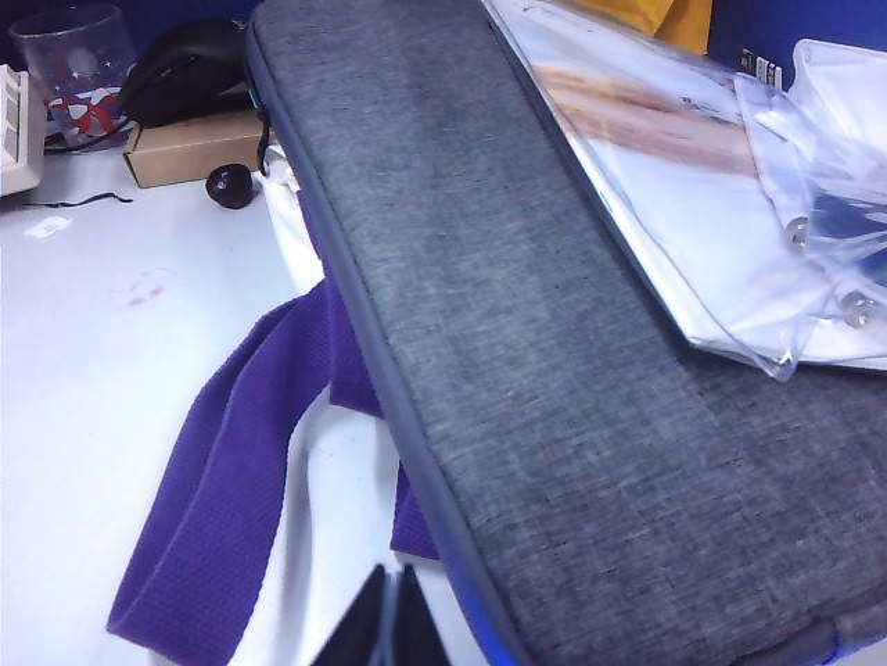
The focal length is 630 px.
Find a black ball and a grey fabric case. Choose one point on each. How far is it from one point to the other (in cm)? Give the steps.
Black ball: pixel (229, 183), depth ≈ 41.2 cm
Grey fabric case: pixel (635, 500), depth ≈ 14.4 cm
Offset across the image ≈ 23.0 cm
Depth offset = 41.2 − 14.4 = 26.8 cm
Straight-line distance = √(offset across the image² + depth offset²) = √(23.0² + 26.8²) = 35.3 cm
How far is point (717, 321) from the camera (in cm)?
15.4
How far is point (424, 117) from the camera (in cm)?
28.1
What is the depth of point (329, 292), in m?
0.230
